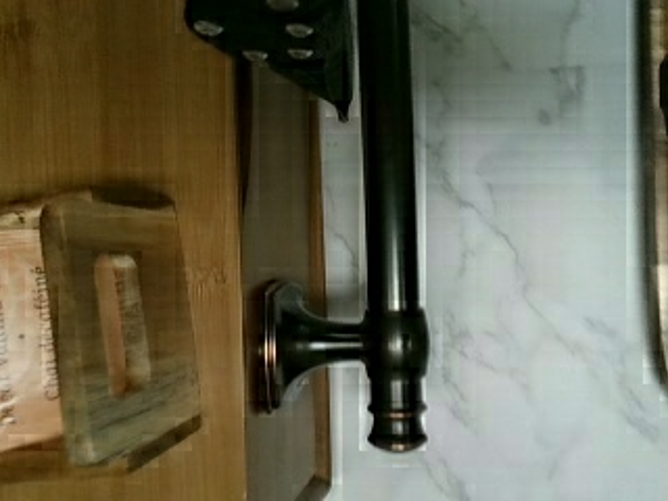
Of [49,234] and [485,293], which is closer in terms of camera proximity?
[49,234]

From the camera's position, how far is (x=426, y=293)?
1.089 ft

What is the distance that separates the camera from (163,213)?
217mm

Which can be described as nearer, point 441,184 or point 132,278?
point 132,278

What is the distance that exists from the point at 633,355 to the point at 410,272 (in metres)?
0.14

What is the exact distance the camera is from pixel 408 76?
0.835 feet

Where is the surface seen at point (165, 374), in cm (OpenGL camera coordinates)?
(-5.2, -3.8, -20.4)

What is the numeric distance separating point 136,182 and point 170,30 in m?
0.05

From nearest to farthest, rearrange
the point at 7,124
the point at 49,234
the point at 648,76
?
the point at 49,234
the point at 7,124
the point at 648,76

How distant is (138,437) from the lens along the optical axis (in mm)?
185

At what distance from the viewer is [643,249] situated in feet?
1.01

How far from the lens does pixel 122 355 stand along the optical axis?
0.18m

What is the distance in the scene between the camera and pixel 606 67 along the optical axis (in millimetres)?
310

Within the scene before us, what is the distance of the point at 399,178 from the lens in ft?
0.83

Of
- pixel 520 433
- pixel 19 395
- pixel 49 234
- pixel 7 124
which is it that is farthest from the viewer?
pixel 520 433

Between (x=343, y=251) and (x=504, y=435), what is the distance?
0.410ft

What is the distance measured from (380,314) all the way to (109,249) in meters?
0.11

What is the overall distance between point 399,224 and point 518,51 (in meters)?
0.13

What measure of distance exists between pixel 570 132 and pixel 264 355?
188mm

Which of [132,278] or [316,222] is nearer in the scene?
[132,278]

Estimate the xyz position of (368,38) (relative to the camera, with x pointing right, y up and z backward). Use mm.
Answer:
(14, 84, -254)

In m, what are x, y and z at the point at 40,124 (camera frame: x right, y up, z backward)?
(-0.104, 0.045, -0.237)

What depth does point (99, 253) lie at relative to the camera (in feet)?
0.59
